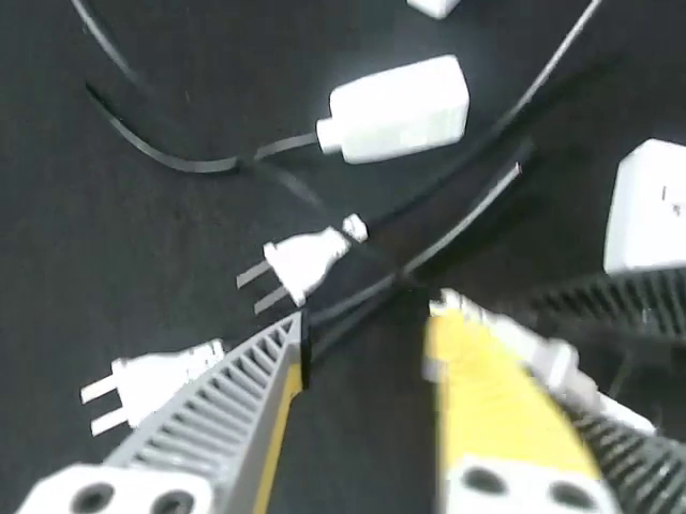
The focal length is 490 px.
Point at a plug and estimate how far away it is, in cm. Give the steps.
Location: (408, 109)
Edges: (317, 131), (467, 94)
Apparent size = sqrt((467 - 317)^2 + (131 - 94)^2) = 154 px
Real size ≈ 5.6 cm
Depth = focal length * real size / apparent size = 490 * 5.6 / 154 = 17.8 cm
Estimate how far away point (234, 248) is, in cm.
19.3
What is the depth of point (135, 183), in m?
0.205
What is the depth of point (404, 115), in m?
0.175
